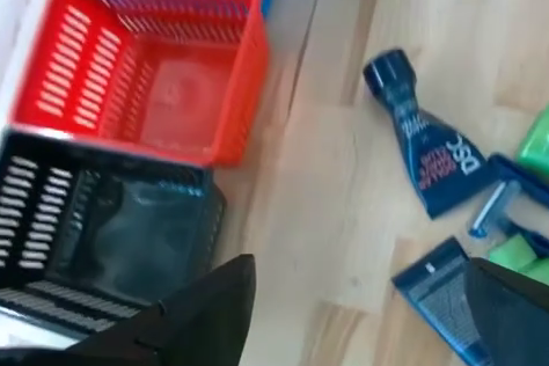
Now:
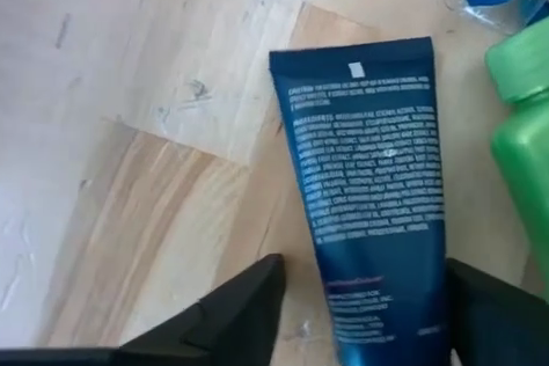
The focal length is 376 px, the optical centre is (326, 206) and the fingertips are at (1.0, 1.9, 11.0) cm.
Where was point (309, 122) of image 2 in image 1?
[424, 302]
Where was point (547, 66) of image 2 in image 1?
[514, 261]
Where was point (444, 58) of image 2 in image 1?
[469, 252]
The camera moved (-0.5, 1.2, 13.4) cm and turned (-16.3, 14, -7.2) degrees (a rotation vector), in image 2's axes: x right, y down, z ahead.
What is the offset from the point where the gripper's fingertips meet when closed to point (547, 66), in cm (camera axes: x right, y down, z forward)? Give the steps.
Same point in image 1: (514, 261)
Lens distortion: small
With the camera's turn undone = (514, 261) rotated by (16.3, -14, 7.2) degrees = (408, 169)
Shift in x = 408 - 547 = -139 px
Pixels from centre = 408 - 326 = 82 px
Depth = (focal length * move right - pixels from centre * move ahead) / shift = (376 * (-0.5) - 82 * 13.4) / (-139) = (-188 - 1098.8) / (-139) = -1286.8 / (-139) = 9.3 cm
Right of the camera = (x - centre x) * depth / focal length = (547 - 326) * 9.3 / 376 = 5.5 cm
Down from the camera = (y - centre y) * depth / focal length = (66 - 206) * 9.3 / 376 = -3.5 cm
Offset = (right, down, depth) - fingertips = (5.5, -3.5, 9.3) - (1.0, 1.9, 11.0) = (4.5, -5.4, -1.7) cm
If I closed now, would that point be between the fingertips? no
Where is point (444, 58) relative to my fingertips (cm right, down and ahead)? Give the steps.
Same point in image 1: (469, 252)
Lens distortion: small
With the camera's turn undone = (469, 252) rotated by (16.3, -14, 7.2) degrees = (371, 156)
Shift in y = 156 - 58 = 98 px
Pixels from centre = 156 - 206 = -50 px
Depth = (focal length * move down - pixels from centre * move ahead) / shift = (376 * 1.2 - (-50) * 13.4) / 98 = (451.2 - (-670)) / 98 = 1121.2 / 98 = 11.4 cm
Right of the camera = (x - centre x) * depth / focal length = (444 - 326) * 11.4 / 376 = 3.6 cm
Down from the camera = (y - centre y) * depth / focal length = (58 - 206) * 11.4 / 376 = -4.5 cm
Offset = (right, down, depth) - fingertips = (3.6, -4.5, 11.4) - (1.0, 1.9, 11.0) = (2.6, -6.4, 0.4) cm
If I closed now, would that point be between the fingertips? no
